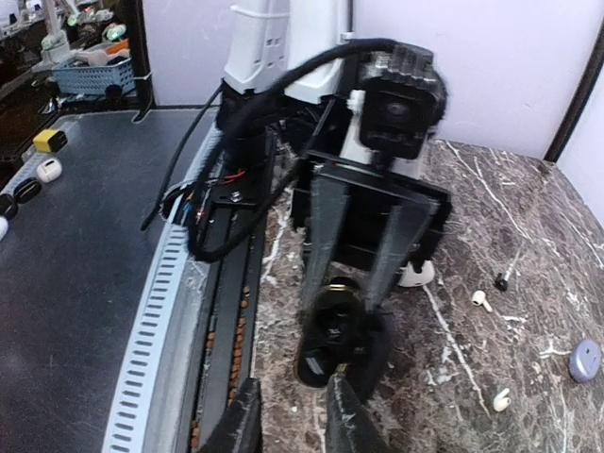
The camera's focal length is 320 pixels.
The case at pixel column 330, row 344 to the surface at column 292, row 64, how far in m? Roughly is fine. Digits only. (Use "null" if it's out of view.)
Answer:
0.24
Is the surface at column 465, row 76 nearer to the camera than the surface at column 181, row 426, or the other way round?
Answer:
surface at column 181, row 426
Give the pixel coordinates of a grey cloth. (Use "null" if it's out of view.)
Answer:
null
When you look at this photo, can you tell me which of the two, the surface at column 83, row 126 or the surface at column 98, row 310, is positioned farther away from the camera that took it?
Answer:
surface at column 83, row 126
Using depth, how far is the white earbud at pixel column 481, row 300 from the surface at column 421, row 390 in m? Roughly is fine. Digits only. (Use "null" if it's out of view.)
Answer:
0.14
